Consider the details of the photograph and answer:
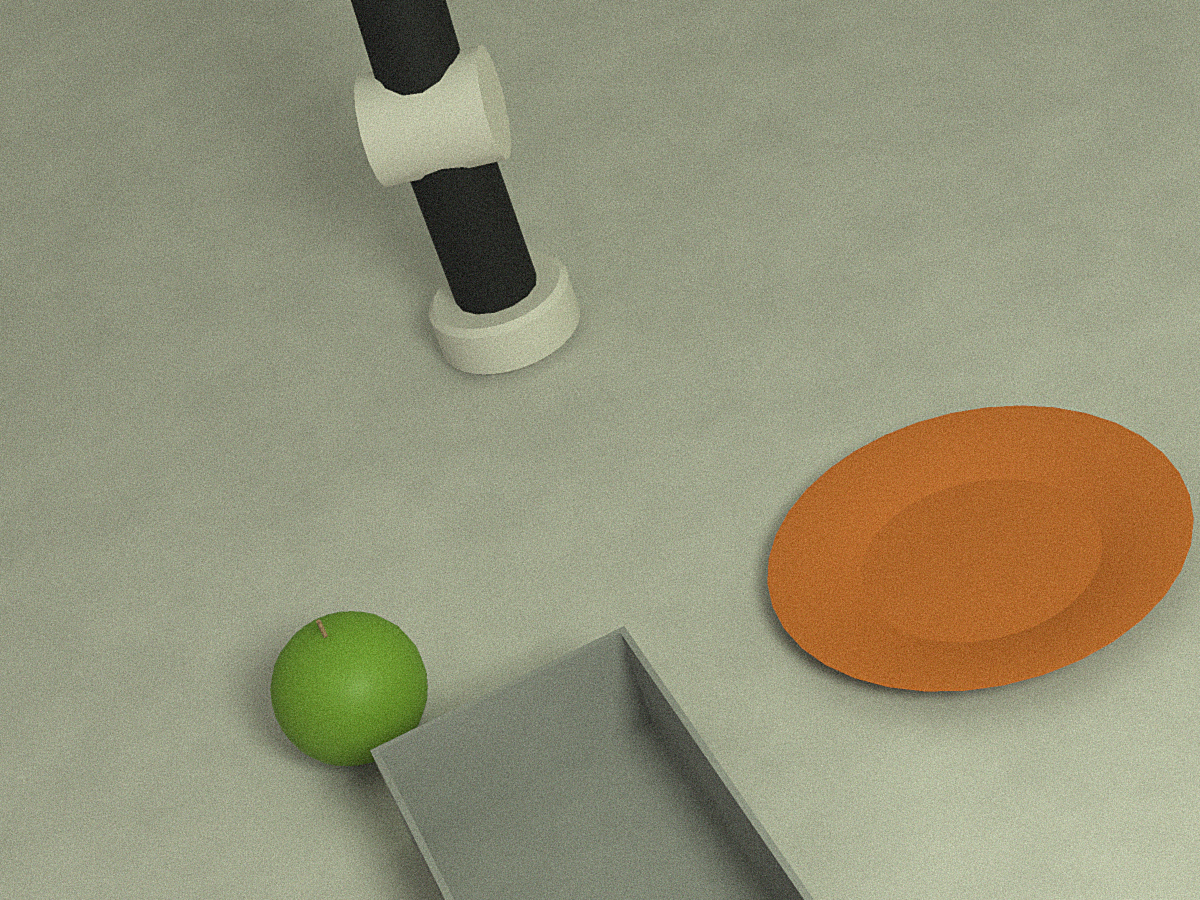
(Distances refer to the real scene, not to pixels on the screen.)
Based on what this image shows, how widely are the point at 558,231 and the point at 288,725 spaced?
1.595 ft

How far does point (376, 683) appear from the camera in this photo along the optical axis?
118.5 centimetres

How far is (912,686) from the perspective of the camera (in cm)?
114.1

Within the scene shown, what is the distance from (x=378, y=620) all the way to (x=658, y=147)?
1.723 ft

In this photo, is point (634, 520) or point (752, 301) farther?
point (752, 301)

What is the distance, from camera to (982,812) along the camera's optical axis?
1090 millimetres

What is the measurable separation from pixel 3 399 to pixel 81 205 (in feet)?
0.777

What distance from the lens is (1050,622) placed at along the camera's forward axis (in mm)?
1164

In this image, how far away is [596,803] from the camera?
115.6 centimetres

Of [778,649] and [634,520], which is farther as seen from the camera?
[634,520]

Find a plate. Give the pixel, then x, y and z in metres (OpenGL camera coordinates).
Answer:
[980,548], at (0.190, -0.049, -1.222)

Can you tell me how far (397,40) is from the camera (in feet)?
4.467

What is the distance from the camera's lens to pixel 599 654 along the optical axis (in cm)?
115.7

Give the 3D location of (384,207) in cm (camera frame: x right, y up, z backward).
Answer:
(-14.7, 16.5, -166.4)

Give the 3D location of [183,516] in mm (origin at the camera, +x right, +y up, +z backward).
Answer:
(-245, -39, -1441)

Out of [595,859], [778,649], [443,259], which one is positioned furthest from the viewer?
[443,259]

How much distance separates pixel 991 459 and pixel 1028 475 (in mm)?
23

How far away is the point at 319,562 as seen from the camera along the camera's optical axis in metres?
1.369
